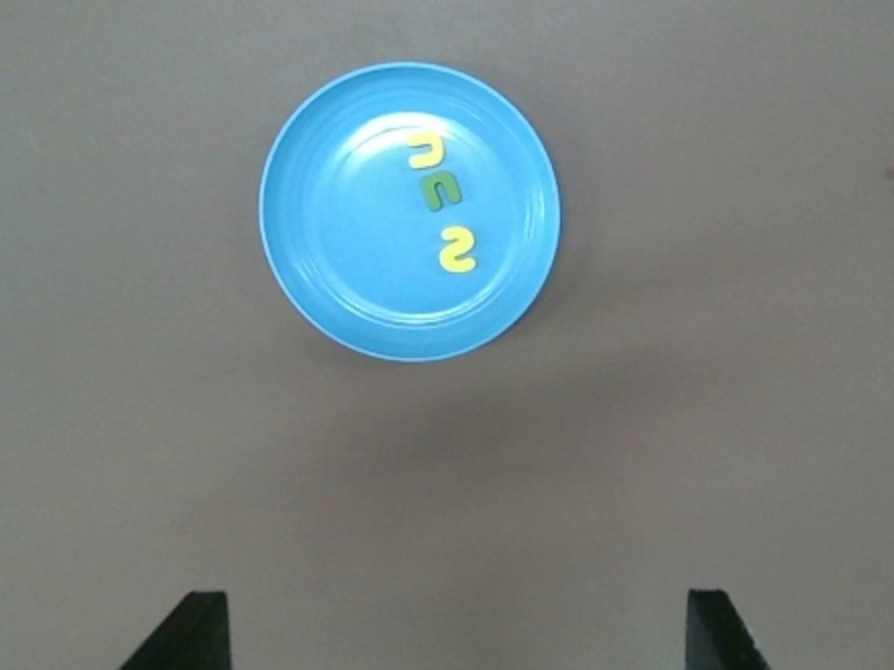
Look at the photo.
shift to point the gripper at the blue plate at (409, 211) (cm): 5.9 left and 9.9 up
the blue plate at (409, 211) ahead of fingertips along the approach axis (cm): 37.3
